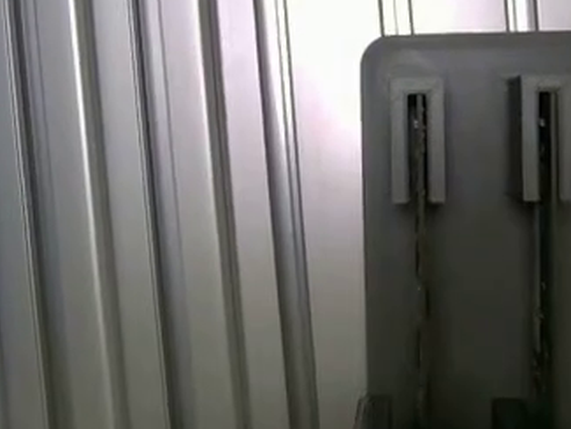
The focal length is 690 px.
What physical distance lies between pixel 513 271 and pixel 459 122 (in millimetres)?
49

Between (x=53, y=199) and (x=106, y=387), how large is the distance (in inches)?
2.53

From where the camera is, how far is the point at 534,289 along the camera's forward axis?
0.206m

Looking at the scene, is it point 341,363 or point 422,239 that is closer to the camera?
point 422,239

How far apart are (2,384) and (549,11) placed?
0.708ft

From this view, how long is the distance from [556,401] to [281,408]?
88 mm

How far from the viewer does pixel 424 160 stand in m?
0.188

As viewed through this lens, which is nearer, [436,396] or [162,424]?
[436,396]

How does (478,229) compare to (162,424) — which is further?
(162,424)

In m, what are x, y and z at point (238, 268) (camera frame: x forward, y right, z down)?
(0.232, -0.015, 0.017)

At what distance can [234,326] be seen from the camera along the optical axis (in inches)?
9.22

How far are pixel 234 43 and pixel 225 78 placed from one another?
0.038 feet

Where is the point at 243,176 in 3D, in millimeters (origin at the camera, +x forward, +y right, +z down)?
(228, -13, -12)

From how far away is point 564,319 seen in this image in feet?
0.676

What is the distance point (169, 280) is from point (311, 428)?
0.221 ft

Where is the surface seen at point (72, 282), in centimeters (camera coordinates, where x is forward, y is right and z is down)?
(24.1, -6.9, 2.2)

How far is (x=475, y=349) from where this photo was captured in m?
0.211

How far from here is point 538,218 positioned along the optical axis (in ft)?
0.657

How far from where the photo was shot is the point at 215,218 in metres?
0.231

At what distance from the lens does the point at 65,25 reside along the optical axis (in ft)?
0.761

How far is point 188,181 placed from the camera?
0.231 meters
